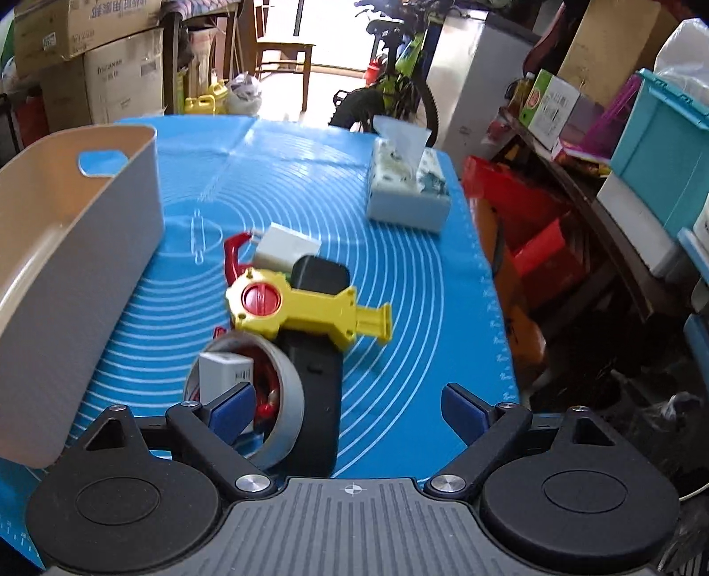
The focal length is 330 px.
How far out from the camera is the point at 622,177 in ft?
1.675

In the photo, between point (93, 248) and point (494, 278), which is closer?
point (93, 248)

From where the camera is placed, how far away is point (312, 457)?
189 mm

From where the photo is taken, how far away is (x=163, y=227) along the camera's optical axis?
28.9 centimetres

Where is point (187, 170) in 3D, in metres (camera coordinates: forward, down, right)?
(0.388, -0.194, -0.230)

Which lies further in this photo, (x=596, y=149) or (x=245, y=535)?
(x=596, y=149)

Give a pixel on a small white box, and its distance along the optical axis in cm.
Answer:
(226, 377), 18.3 cm

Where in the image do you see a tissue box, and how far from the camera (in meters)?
[409,190], 0.341 meters

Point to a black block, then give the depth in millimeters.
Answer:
(321, 275), 260 millimeters

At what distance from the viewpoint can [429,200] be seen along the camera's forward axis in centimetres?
34.7

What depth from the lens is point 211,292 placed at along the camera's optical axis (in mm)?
276

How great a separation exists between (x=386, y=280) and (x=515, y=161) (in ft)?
3.582

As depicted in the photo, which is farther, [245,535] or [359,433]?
[359,433]

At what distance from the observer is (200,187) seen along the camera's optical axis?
36.8cm

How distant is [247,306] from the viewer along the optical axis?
8.26 inches

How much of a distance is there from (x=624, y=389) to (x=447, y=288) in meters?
0.463

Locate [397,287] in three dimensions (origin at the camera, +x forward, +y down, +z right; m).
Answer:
(0.319, -0.023, 0.042)

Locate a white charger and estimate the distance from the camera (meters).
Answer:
[286, 247], 0.280 meters

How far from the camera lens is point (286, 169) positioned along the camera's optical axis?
42.1cm

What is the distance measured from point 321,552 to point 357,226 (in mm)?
351

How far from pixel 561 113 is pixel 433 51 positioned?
3.956 feet
